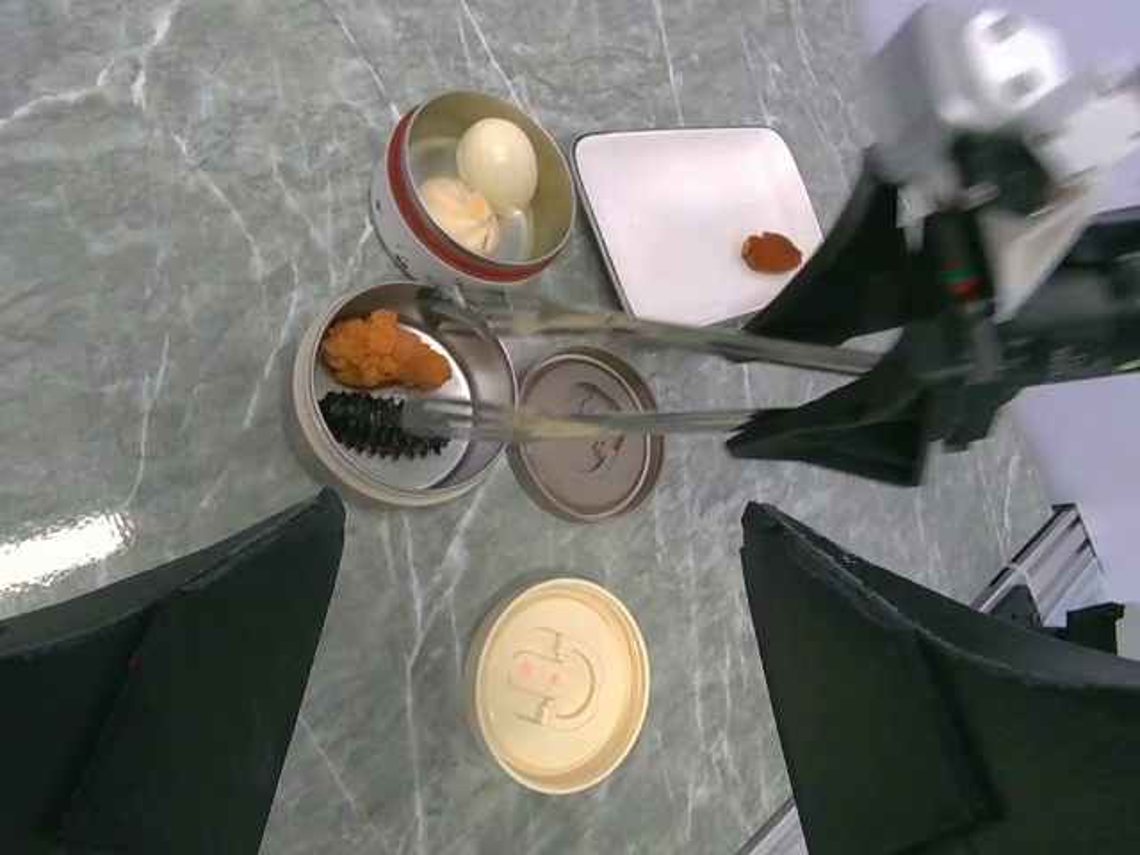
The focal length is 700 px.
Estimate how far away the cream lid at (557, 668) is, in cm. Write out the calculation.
True size ≈ 11.6 cm
Endpoints: (557, 579), (557, 793)
Apparent size = 793 - 579 = 214 px
Distance from the camera = focal length × true size / apparent size = 700 × 11.6 / 214 = 37.9 cm
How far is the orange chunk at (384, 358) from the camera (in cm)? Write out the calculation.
True size ≈ 4.1 cm
Endpoints: (384, 310), (384, 387)
Apparent size = 387 - 310 = 77 px
Distance from the camera = focal length × true size / apparent size = 700 × 4.1 / 77 = 37.3 cm
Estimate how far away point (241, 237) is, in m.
0.37
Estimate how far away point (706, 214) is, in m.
0.56
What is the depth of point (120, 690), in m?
0.08
